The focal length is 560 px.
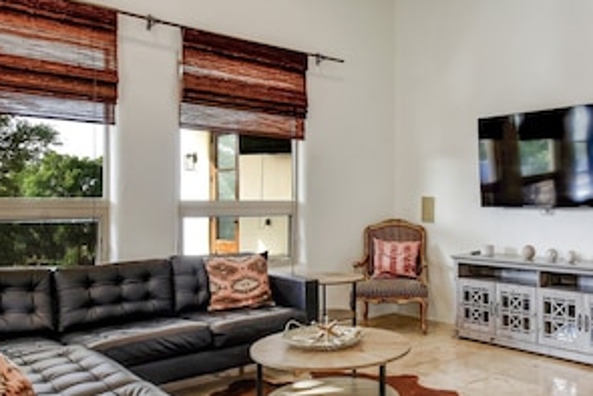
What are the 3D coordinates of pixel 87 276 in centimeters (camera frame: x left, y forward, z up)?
(126, 397, -49)

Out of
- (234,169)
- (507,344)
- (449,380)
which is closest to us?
(449,380)

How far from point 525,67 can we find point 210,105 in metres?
2.75

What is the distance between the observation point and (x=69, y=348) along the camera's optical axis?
3.37m

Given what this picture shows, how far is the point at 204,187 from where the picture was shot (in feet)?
16.5

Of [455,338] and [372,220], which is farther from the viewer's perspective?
[372,220]

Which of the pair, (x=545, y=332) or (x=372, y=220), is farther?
(x=372, y=220)

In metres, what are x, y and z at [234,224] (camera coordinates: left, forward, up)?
(0.49, 5.24, -0.23)

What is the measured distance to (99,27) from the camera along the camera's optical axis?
444 centimetres

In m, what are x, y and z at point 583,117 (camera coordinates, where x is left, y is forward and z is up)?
(-2.30, 4.12, 0.64)

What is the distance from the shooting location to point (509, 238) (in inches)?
192

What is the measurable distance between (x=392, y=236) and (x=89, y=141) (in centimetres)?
287

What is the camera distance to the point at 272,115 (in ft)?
17.4

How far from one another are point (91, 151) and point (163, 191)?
0.57 meters

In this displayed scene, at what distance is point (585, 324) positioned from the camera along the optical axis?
12.5 ft

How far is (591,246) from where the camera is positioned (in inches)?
165

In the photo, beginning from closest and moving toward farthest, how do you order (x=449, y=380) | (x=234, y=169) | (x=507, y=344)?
(x=449, y=380)
(x=507, y=344)
(x=234, y=169)

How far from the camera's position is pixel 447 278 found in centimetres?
549

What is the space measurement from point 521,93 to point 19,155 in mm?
3900

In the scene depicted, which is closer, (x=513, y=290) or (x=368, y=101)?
(x=513, y=290)

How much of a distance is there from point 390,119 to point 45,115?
10.6ft

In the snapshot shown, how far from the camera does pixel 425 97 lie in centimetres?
578

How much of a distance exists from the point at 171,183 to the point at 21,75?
1.22 meters
